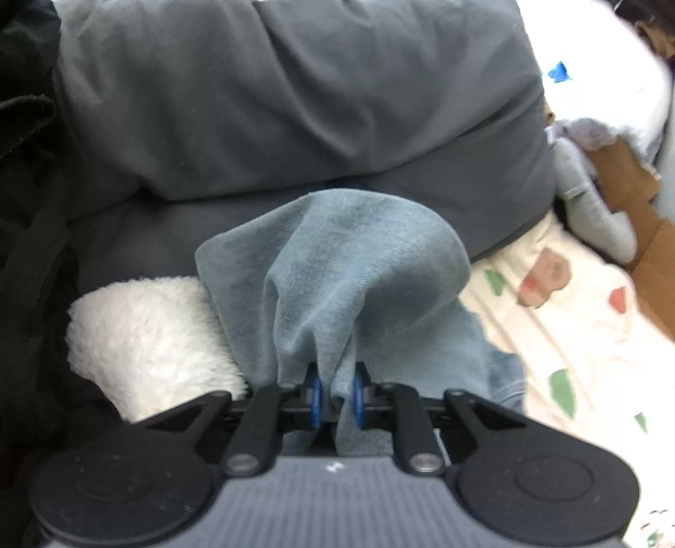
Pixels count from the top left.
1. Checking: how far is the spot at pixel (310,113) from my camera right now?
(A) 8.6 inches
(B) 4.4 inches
(A)
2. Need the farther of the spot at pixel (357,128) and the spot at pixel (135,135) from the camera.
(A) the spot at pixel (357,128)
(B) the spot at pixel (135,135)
(A)
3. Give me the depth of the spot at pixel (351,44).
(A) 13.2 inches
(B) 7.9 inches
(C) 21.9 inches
(B)
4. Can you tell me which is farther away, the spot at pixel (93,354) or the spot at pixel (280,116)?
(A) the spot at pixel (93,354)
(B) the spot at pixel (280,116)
(B)
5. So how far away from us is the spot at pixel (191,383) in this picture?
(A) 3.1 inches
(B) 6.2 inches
(B)
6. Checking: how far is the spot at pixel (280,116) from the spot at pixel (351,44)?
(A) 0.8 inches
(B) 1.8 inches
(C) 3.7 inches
(C)
